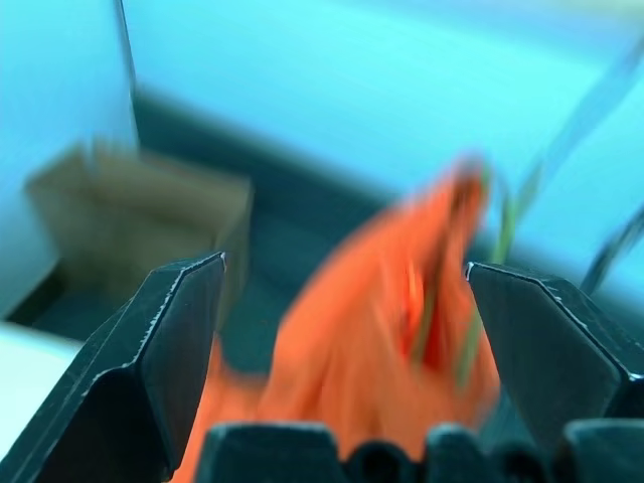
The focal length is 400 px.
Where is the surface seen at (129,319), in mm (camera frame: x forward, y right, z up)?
(66, -32, -13)

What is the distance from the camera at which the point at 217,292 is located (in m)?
0.10

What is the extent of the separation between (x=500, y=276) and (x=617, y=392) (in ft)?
0.12

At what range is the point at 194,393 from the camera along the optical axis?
0.08 meters

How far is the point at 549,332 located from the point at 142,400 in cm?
7.1

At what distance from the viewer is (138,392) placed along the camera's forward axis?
0.06 m

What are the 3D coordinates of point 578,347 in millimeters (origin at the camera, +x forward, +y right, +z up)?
(66, 43, -18)

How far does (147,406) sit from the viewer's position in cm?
6.1

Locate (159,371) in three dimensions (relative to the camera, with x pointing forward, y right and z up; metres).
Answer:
(0.064, -0.026, -0.021)

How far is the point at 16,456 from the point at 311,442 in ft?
0.12

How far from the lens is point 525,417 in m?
0.08

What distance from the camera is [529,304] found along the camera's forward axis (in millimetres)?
80

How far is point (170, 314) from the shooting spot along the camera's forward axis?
0.225ft

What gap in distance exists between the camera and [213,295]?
0.317 ft

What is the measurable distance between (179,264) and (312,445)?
0.170ft

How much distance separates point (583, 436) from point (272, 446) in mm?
39

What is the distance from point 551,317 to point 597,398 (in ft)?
0.05

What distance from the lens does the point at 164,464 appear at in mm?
68
